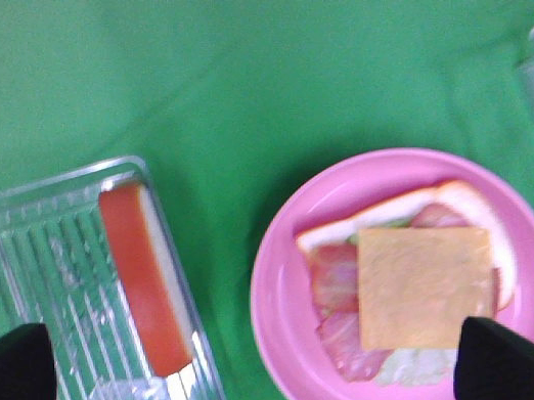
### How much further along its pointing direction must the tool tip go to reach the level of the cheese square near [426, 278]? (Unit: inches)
approximately 7.7 inches

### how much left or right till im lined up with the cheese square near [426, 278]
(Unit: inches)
right by 4.6 inches

